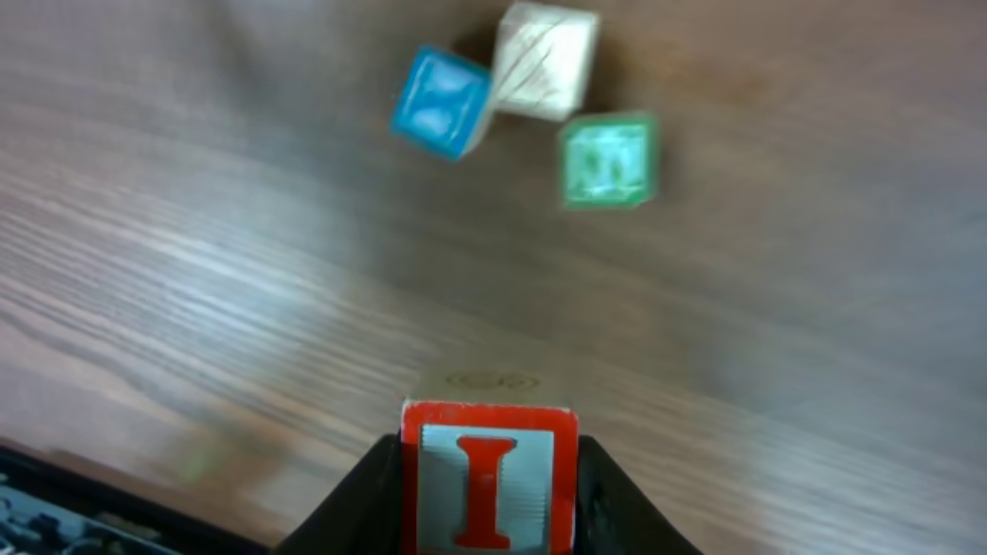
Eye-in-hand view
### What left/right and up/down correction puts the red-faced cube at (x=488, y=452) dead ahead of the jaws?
right by 0.0 cm, then up by 1.0 cm

